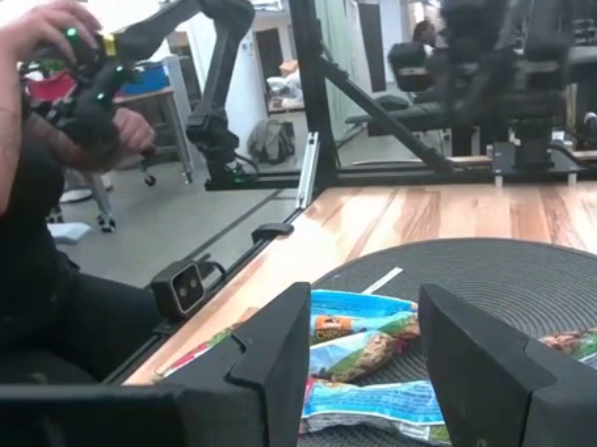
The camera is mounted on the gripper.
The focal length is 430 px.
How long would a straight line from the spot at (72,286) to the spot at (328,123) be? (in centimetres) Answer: 54.3
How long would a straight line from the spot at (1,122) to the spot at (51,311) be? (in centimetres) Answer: 31.7
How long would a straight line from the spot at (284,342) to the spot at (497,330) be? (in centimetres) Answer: 3.9
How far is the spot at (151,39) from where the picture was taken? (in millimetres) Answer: 652
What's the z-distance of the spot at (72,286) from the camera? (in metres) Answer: 0.781
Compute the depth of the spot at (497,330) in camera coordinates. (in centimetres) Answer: 7.5
